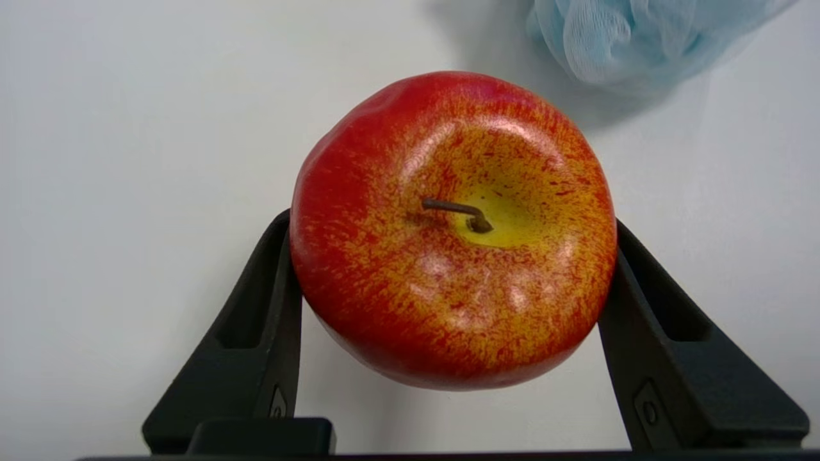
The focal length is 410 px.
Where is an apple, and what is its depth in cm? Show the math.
Position in the image: (453, 242)
Edge pixels: (452, 72), (452, 389)
Span in the image = 389 - 72 = 317 px
Physical span ~ 6.8 cm
Distance = focal length * physical span / span in the image = 410 * 6.8 / 317 = 8.8 cm
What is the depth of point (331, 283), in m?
0.08
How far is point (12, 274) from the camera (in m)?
0.17
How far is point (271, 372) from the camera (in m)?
0.07
